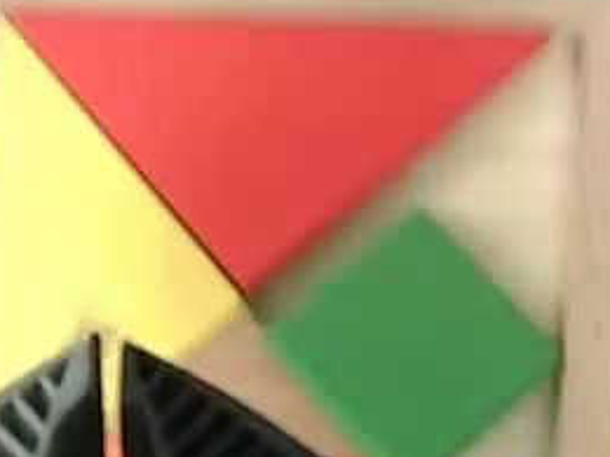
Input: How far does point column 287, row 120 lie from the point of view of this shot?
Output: I'd say 18.3 cm.
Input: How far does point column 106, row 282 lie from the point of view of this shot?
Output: I'd say 18.0 cm.
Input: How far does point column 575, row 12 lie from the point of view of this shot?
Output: I'd say 18.5 cm.
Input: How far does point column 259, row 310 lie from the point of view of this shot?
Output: I'd say 18.1 cm.
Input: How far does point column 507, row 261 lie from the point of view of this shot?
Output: I'd say 18.5 cm.
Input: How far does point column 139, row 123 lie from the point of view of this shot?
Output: I'd say 18.4 cm.
